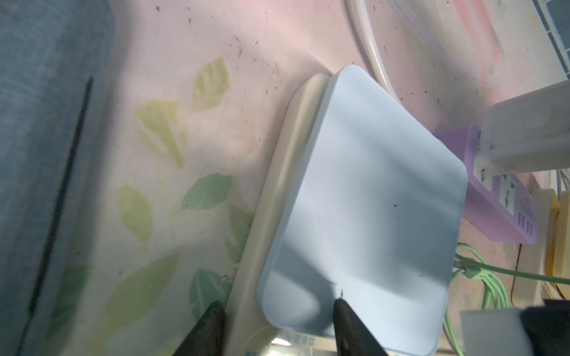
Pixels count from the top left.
> Tell me how far into the scene the purple plastic power strip sits, measured from the camera. Give it in centimeters.
18
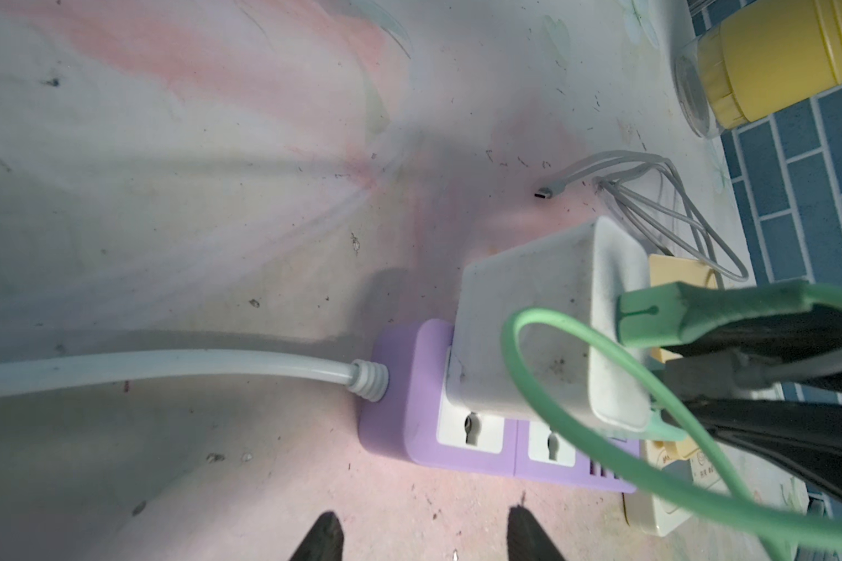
> Tell me how far into the scene the purple power strip sits, measured from the camera. Give it in centimeters.
13
